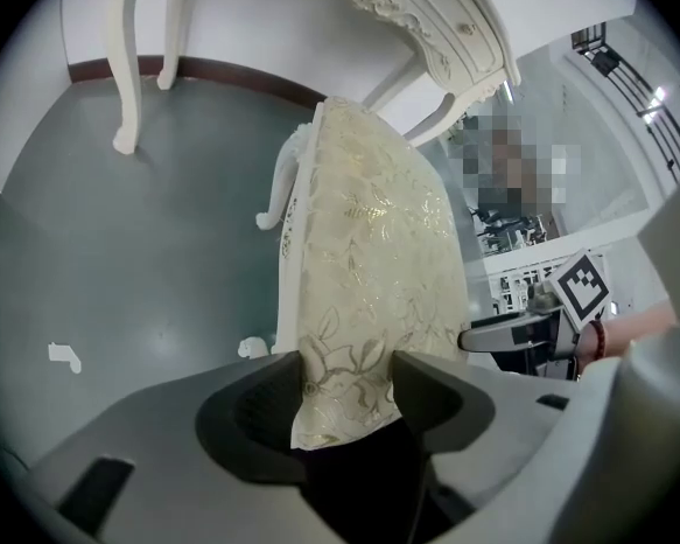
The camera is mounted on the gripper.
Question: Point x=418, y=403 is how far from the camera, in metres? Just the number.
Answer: 0.066

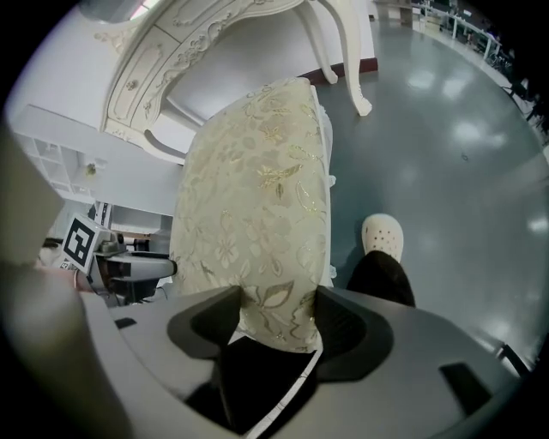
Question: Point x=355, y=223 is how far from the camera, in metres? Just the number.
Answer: 0.389

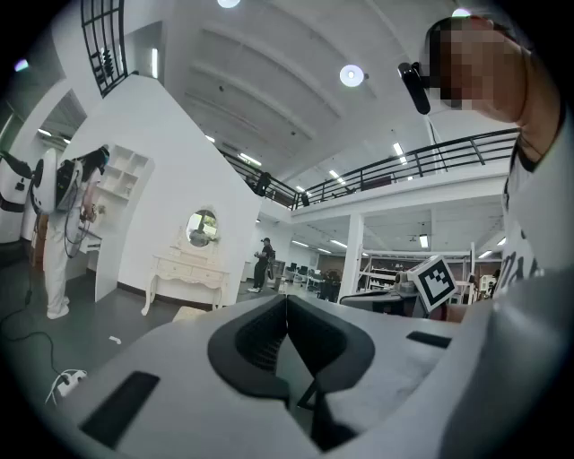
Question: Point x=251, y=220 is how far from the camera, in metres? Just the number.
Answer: 2.390

